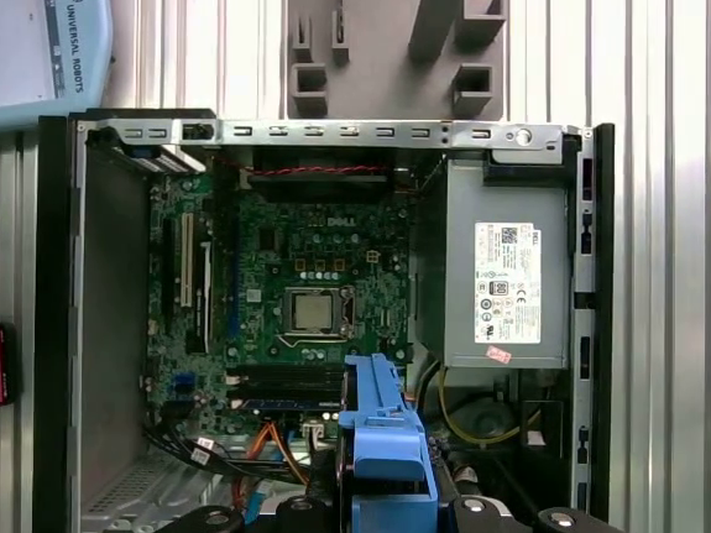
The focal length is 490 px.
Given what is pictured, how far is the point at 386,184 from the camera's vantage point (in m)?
0.343

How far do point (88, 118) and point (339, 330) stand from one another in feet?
0.858

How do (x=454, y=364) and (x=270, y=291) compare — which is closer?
(x=454, y=364)

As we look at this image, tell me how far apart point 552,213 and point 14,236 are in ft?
1.603

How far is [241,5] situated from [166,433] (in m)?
0.407

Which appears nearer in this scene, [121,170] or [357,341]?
[121,170]

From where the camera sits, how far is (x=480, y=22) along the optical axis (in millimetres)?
447

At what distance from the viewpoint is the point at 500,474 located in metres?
0.423

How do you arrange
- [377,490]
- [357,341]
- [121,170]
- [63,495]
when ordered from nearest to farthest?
[377,490], [63,495], [121,170], [357,341]

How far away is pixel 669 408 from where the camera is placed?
1.556 ft

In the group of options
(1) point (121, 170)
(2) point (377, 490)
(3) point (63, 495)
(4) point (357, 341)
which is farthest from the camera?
(4) point (357, 341)

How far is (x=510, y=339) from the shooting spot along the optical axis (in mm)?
316

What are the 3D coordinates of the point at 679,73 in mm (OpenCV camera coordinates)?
(315, -188, 482)

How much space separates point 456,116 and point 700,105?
238 millimetres

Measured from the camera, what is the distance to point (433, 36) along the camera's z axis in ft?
1.433

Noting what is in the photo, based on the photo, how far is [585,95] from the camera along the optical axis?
48.2cm

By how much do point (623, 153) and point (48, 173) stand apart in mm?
489

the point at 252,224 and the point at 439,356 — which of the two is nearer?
the point at 439,356

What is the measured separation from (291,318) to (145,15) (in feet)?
1.078

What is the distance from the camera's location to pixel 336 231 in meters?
0.460

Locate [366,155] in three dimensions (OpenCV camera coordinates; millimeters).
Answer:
(7, -71, 318)

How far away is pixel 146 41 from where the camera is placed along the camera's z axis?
0.476 meters

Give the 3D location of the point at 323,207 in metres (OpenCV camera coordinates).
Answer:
(-0.030, -0.055, 0.461)
